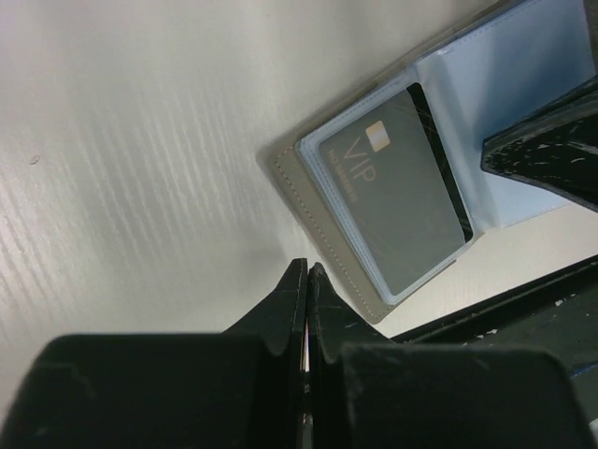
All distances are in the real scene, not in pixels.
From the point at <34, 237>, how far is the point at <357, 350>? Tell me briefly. Approximately 5.5 inches.
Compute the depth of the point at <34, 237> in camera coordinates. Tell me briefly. 5.1 inches from the camera.
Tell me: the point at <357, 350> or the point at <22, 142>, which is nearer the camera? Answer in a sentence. The point at <357, 350> is nearer the lens.
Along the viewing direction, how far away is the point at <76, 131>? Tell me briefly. 4.9 inches or so.
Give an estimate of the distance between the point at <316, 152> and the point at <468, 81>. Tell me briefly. Close to 2.9 inches.
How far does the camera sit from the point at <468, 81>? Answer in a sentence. I'd say 6.1 inches.
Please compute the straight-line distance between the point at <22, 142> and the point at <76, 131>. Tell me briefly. 0.7 inches
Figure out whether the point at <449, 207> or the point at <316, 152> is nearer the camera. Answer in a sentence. It's the point at <316, 152>.
